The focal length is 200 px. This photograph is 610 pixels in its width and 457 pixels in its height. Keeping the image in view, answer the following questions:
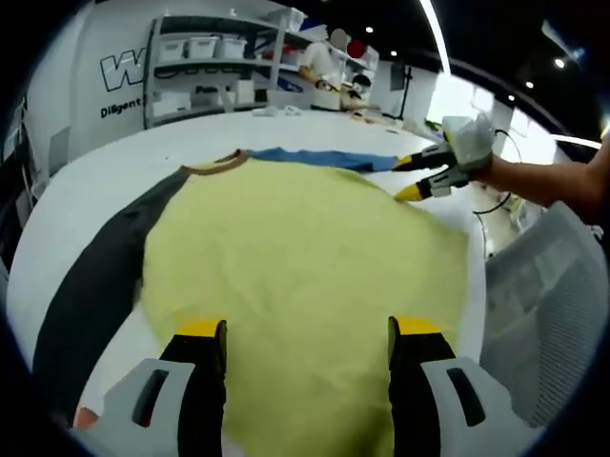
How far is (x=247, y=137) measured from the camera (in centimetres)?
50.0

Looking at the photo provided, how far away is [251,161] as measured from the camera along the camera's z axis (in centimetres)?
34.3

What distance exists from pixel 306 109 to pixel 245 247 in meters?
1.570

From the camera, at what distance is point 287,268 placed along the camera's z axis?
17.0cm

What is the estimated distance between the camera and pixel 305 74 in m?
1.266

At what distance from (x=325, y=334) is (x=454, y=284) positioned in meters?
0.160

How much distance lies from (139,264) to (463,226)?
0.460 metres

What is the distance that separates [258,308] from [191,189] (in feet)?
0.665

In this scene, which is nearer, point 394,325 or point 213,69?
point 394,325

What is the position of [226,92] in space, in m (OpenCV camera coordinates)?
(-0.804, -1.311, 1.520)

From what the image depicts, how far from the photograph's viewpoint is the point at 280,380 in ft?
0.319

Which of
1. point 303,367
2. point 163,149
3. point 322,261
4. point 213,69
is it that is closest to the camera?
point 303,367

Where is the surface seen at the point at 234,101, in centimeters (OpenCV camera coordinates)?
(-88.0, -149.9, 193.7)

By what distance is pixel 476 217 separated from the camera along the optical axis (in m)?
0.334

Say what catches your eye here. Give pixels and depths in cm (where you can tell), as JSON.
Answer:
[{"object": "metal shelving rack", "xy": [204, 70], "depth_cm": 171.8}, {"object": "long light strip", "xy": [437, 33]}, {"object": "white wall", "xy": [106, 57]}, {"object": "white worktop", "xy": [95, 181]}]

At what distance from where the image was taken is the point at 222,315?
4.91 inches

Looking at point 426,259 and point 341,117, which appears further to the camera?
point 341,117

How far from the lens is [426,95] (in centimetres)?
377.1
